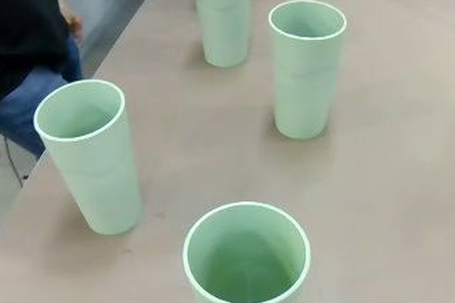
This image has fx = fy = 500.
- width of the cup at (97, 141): 7.6 cm
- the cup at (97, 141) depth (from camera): 43.9 cm
